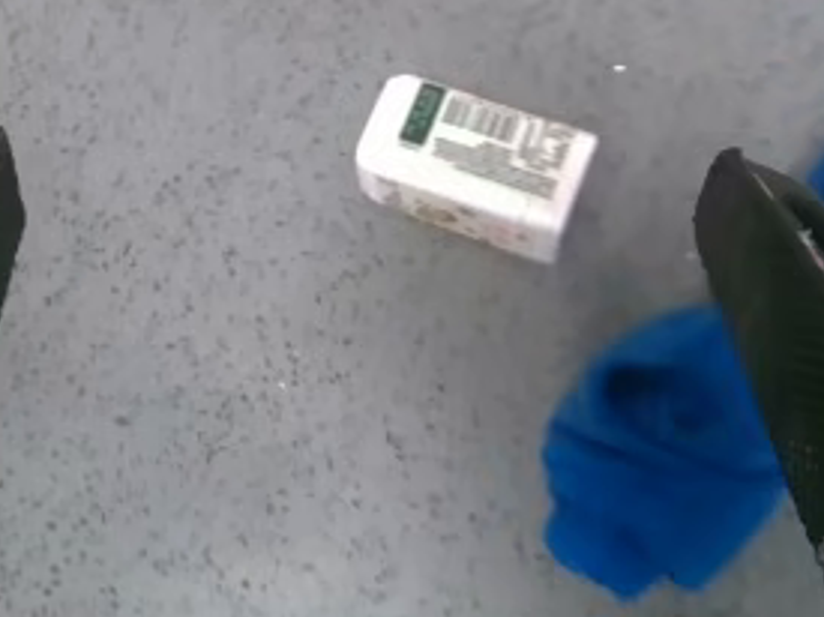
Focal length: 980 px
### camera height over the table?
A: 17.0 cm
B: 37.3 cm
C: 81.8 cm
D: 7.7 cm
B: 37.3 cm

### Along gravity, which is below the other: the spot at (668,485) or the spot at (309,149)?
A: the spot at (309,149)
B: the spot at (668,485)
A: the spot at (309,149)

